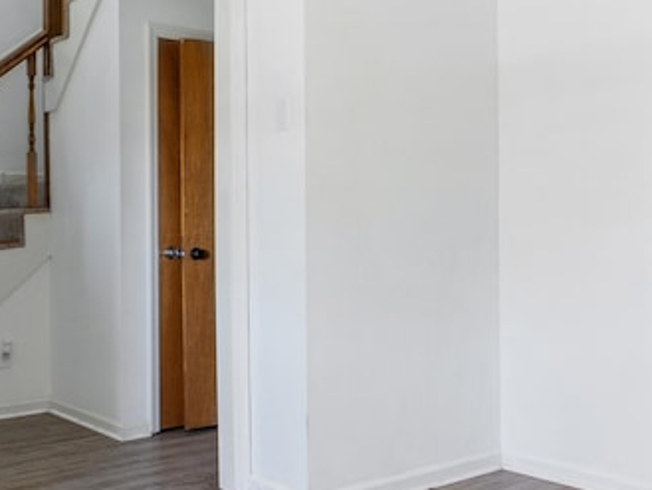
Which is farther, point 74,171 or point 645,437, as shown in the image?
point 74,171

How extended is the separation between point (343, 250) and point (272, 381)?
582 mm

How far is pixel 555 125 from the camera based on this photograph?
12.3ft

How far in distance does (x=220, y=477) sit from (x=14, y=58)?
3031mm

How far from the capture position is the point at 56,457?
428 centimetres

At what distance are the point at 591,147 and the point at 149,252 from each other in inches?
89.9

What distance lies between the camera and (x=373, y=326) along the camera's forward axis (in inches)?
140

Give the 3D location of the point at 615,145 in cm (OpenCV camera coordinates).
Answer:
(114, -39, 353)

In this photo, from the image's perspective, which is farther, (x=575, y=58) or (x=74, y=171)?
(x=74, y=171)

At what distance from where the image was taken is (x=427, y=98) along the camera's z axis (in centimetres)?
370

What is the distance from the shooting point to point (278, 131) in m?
3.45

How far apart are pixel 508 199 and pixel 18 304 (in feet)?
9.36

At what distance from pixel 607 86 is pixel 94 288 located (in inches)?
111

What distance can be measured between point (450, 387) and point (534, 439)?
1.45ft

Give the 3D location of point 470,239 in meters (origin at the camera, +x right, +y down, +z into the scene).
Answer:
(0.62, -0.03, 3.87)

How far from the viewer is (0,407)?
16.7 ft

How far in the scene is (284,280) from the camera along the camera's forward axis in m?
3.45

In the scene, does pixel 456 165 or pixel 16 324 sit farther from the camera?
pixel 16 324

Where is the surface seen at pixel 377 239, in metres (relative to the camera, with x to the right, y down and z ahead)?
(0.20, -0.02, 3.55)

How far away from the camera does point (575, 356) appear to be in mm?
3718

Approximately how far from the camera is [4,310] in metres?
5.12
